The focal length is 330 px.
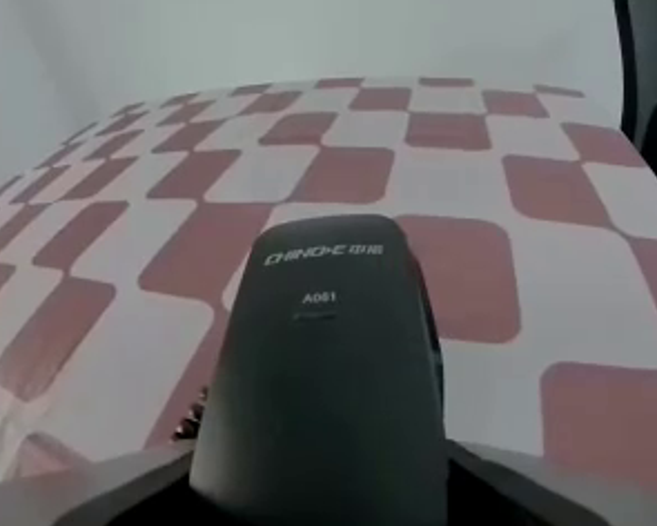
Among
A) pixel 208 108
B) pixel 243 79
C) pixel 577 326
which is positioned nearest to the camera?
pixel 577 326

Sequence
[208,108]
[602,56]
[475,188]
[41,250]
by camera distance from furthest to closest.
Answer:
[602,56]
[208,108]
[41,250]
[475,188]

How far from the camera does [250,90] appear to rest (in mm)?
469

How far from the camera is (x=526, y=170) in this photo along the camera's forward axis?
21.9cm

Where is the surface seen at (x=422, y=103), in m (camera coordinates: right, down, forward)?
(0.100, -0.171, 0.336)

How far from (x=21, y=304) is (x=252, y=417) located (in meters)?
0.22

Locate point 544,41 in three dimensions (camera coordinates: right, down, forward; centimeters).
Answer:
(52.9, -54.8, 66.2)

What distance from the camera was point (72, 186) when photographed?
1.064 feet

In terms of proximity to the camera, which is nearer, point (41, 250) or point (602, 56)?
point (41, 250)

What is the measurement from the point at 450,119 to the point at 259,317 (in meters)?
0.28

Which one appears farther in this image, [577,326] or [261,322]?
[577,326]

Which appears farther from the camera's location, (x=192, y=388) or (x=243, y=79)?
(x=243, y=79)

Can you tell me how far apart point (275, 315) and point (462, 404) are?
75 millimetres

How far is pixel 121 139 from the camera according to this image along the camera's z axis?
0.41 meters

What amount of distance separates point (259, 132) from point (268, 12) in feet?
2.41

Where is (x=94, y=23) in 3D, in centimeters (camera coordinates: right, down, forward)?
(-83.1, -86.3, 91.6)

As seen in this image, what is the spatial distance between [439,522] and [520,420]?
5.8cm

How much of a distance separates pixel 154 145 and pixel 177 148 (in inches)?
1.78

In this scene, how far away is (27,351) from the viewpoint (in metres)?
0.16

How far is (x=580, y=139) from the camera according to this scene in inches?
9.82

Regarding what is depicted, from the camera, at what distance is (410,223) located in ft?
0.62

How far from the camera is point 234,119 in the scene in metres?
0.37

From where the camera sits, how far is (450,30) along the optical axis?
2.329ft
